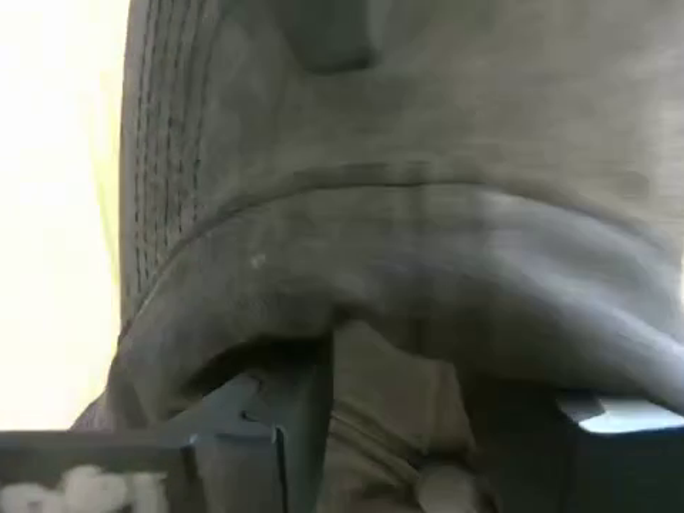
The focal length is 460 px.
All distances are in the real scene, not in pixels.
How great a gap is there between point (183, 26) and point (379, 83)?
0.190 ft

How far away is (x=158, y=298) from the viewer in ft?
0.357

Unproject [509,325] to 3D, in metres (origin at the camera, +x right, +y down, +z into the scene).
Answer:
(0.027, 0.011, 0.073)

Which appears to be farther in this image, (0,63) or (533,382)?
(0,63)

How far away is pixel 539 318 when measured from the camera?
0.070 m

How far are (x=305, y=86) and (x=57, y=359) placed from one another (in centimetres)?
11.4

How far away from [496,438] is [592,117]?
0.065m

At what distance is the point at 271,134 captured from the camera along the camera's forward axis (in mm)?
104

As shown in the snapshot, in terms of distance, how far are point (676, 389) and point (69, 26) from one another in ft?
0.661

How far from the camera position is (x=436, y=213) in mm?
83

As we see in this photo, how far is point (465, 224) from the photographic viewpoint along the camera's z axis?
0.081m

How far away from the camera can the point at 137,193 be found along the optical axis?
0.440 ft

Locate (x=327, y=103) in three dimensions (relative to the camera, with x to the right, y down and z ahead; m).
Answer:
(-0.003, -0.032, 0.097)

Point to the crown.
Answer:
(391, 371)

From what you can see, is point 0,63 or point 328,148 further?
point 0,63

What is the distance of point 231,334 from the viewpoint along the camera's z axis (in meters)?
0.092

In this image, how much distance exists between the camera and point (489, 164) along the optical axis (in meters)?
0.086
